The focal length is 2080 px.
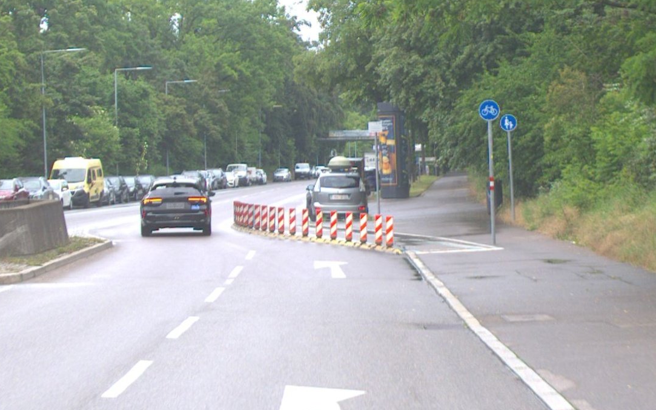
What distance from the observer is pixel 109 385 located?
16282 mm

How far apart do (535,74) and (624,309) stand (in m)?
30.1

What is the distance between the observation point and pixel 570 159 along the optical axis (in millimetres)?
46091

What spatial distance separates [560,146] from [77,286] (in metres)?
24.4

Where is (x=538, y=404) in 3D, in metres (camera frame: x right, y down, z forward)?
(1.50, 1.41, 14.81)

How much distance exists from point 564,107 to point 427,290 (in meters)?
20.1

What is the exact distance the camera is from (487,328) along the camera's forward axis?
76.1 ft

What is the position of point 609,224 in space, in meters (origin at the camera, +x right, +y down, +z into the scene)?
(5.35, 0.38, 39.51)

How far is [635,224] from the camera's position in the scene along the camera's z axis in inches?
1456

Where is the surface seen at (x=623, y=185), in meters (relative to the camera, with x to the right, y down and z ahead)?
(6.29, -0.41, 44.27)

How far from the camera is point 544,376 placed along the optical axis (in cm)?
1670

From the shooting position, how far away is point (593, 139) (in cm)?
4523

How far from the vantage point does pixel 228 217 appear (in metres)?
51.1

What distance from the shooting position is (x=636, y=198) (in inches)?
1590

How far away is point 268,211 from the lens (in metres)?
54.1

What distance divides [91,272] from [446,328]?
12.1 meters
